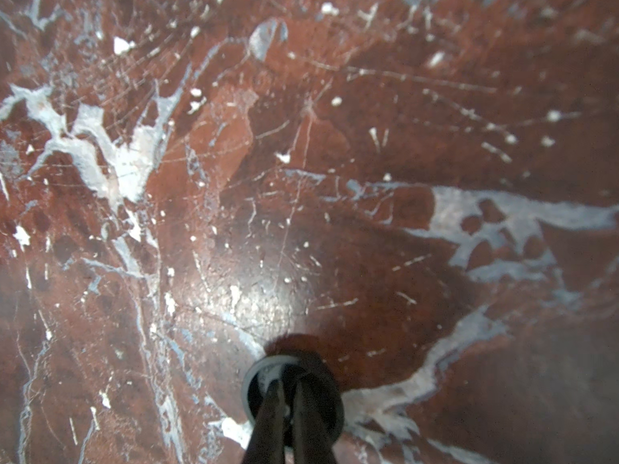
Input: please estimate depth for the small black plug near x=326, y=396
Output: ~9.2cm.
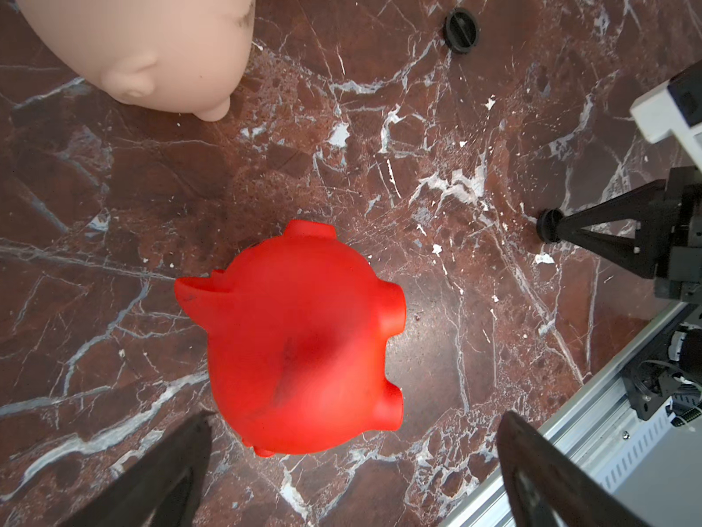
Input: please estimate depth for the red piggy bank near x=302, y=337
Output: ~13.1cm.
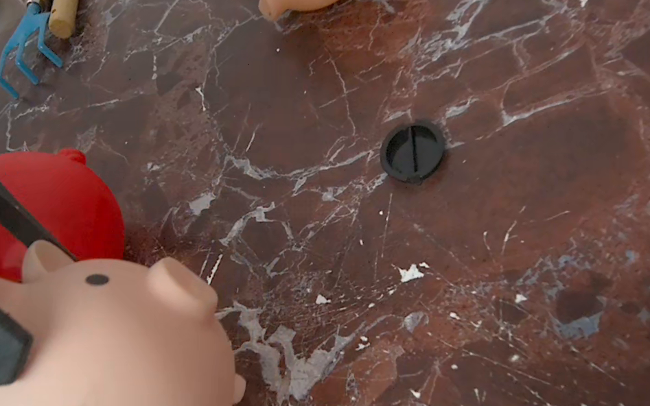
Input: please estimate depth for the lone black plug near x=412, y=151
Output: ~26.0cm.
